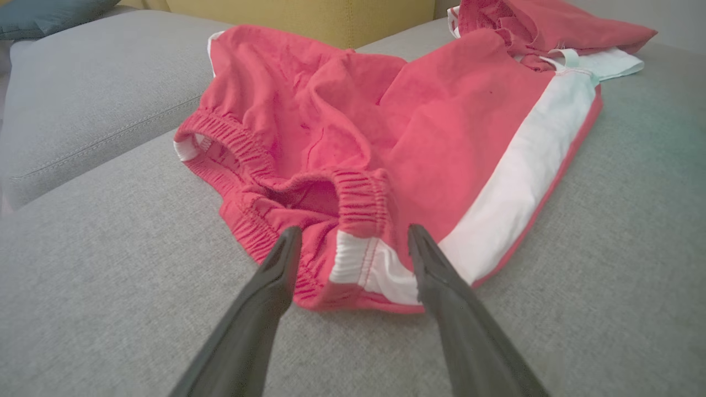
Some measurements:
Question: I'd like the distance from the camera to the gathered elastic waistband near <358, 193>. (Unit: mm)
Answer: It's roughly 103 millimeters from the lens.

Question: distance the point at <501, 127> and the gathered elastic waistband near <358, 193>
(Unit: mm)
Answer: 134 millimeters or so.

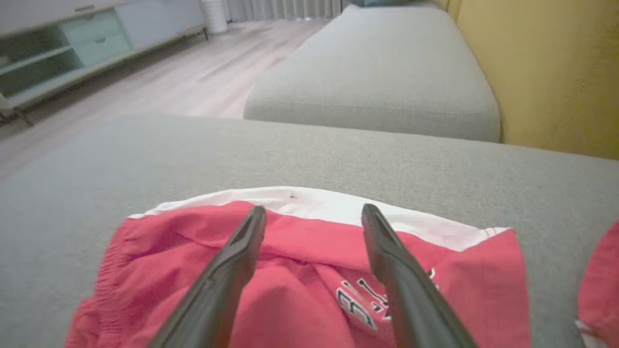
Question: I'd like the distance from the camera to the point at <84, 322>. (Unit: mm)
Answer: It's roughly 146 millimeters from the lens.

Question: distance the low cabinet near <73, 44> and the point at <207, 56>
(Unit: mm)
Answer: 951 millimeters or so.

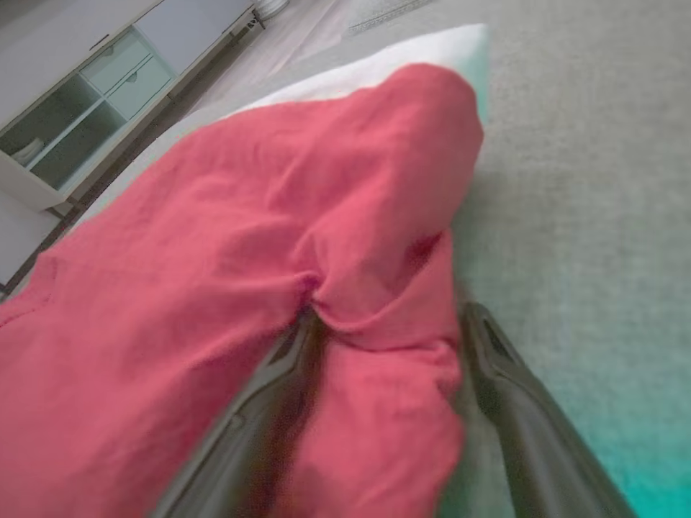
Question: I'd like the distance from the camera to the low cabinet near <92, 101>. (Unit: mm)
Answer: It's roughly 1934 millimeters from the lens.

Question: distance the point at <253, 22> and the low cabinet near <92, 101>
(Unit: mm)
Answer: 1598 millimeters or so.

